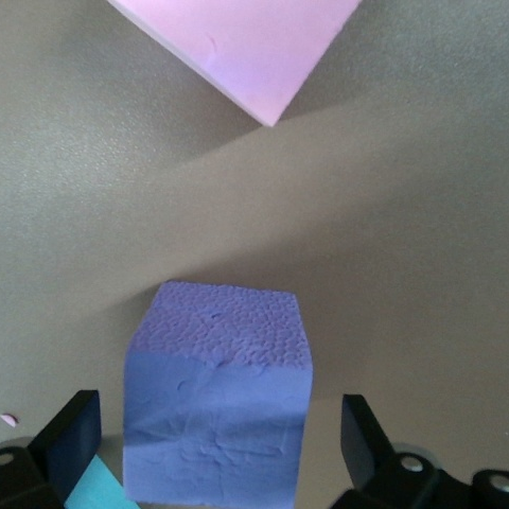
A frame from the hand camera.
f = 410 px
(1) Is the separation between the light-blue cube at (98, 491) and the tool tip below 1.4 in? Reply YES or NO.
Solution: NO
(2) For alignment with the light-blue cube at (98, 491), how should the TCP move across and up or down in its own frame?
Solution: 2.5 in to the left, 2.1 in down
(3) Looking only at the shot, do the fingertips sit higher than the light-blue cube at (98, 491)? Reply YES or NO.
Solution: YES
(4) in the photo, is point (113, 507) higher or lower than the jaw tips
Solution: lower
